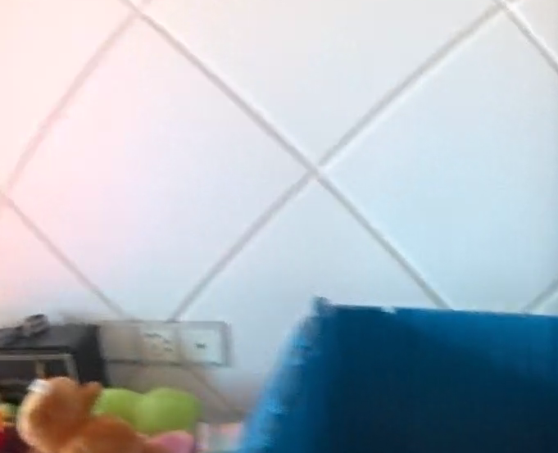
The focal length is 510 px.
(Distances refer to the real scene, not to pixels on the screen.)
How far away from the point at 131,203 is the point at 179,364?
29.9 centimetres

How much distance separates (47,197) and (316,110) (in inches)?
19.62

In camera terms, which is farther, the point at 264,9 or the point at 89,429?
the point at 264,9

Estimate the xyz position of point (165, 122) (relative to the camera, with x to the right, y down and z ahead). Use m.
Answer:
(-0.188, -0.178, 0.818)

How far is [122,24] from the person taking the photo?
80.0 cm

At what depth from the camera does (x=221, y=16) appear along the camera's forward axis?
0.778 metres

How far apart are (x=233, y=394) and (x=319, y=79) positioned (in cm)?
56.3

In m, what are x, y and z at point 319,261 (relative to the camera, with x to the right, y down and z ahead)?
(0.065, 0.057, 0.819)

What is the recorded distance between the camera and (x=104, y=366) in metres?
0.893

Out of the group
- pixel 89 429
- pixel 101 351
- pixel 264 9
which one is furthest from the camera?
pixel 101 351

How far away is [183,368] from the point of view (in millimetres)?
875

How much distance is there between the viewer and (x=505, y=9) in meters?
0.712

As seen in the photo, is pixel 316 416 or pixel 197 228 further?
pixel 197 228

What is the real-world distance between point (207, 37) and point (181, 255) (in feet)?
1.205

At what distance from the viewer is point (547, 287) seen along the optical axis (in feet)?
2.525

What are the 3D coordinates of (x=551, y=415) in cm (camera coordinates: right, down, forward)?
(32.9, 21.7, 51.5)

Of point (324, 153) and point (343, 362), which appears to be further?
point (324, 153)

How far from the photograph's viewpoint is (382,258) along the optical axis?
0.805 m

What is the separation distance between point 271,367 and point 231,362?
2.85 inches

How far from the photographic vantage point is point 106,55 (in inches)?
31.95

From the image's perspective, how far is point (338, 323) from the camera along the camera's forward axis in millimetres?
566

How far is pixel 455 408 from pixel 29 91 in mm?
876

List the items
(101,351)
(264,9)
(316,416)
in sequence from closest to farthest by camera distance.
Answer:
(316,416) < (264,9) < (101,351)
